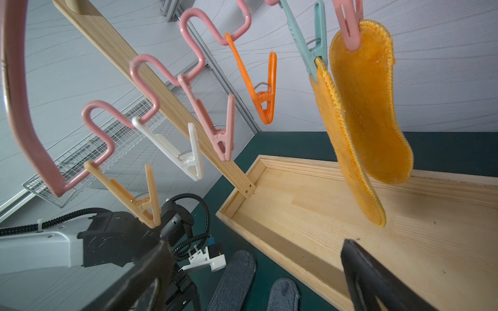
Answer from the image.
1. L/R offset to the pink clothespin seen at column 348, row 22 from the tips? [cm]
right by 7.9 cm
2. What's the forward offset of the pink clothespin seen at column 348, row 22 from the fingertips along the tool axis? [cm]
11.9 cm
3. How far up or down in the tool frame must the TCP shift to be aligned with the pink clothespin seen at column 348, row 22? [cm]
up by 11.4 cm
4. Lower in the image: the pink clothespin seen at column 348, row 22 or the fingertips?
the fingertips
